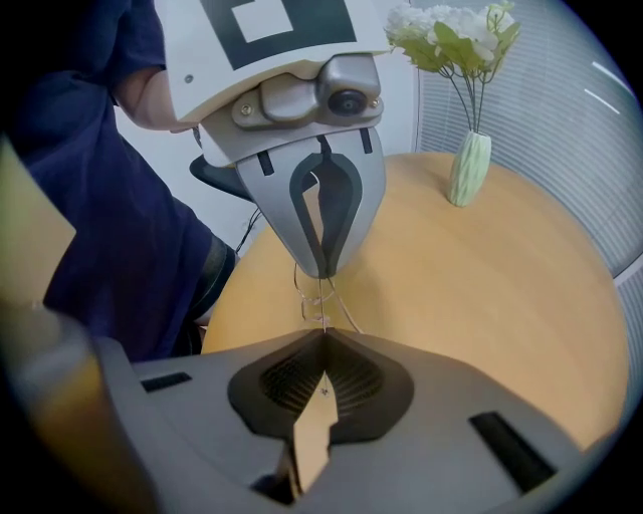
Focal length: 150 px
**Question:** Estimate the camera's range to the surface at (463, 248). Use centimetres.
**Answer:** I'd estimate 17.0 centimetres.

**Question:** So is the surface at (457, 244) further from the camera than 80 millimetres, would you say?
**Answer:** yes

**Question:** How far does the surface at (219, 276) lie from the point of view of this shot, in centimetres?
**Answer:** About 24.9 centimetres.

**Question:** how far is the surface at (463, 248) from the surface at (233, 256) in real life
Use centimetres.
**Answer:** Roughly 41.2 centimetres in a straight line.

